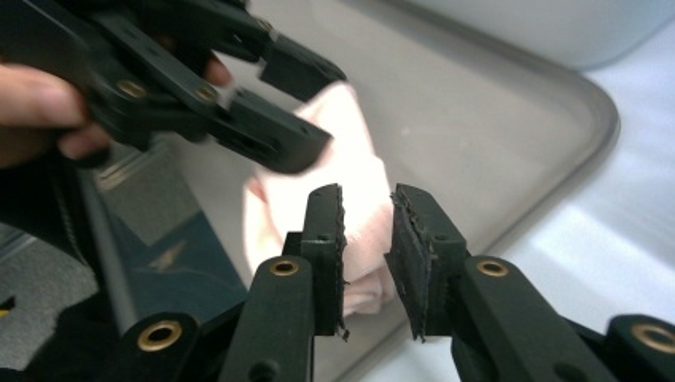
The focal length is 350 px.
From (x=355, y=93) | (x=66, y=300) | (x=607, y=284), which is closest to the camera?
(x=607, y=284)

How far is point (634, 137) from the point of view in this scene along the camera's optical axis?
0.483ft

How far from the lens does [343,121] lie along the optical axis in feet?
0.445

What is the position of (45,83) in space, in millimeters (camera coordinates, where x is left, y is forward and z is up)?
(92, 108, 34)

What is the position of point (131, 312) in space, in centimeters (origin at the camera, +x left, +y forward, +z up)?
(9.3, 15.5, -5.5)

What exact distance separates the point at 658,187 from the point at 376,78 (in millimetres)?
139

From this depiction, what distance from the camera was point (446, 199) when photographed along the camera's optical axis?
0.495 ft

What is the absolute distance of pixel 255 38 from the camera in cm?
16.3

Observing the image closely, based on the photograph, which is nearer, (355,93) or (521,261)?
(521,261)

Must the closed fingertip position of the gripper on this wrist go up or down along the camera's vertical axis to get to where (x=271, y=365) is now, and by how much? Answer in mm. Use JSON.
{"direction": "down", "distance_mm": 17}

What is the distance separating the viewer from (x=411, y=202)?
3.37 inches

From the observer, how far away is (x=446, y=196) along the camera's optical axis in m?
0.152

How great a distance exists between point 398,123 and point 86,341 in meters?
0.252

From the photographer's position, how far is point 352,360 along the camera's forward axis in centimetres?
12.5

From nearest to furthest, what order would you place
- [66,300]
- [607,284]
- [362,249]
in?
[362,249], [607,284], [66,300]

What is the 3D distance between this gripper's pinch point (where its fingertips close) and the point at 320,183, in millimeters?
17

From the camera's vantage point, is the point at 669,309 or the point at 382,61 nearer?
the point at 669,309

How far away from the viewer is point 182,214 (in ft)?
0.594

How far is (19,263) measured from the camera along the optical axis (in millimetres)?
1175

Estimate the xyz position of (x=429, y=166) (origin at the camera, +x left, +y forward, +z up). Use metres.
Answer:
(-0.043, 0.162, 0.012)

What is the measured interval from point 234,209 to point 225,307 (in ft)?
0.169

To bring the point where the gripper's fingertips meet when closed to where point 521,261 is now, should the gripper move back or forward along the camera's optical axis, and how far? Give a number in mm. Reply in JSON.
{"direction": "forward", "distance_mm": 19}

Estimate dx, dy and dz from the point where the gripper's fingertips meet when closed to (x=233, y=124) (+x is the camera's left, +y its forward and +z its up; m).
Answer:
(0.044, 0.006, 0.029)

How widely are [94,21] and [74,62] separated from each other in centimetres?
2.1

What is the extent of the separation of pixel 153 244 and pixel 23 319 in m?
1.271

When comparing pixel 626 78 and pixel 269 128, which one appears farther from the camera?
pixel 626 78

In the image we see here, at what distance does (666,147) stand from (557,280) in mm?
77
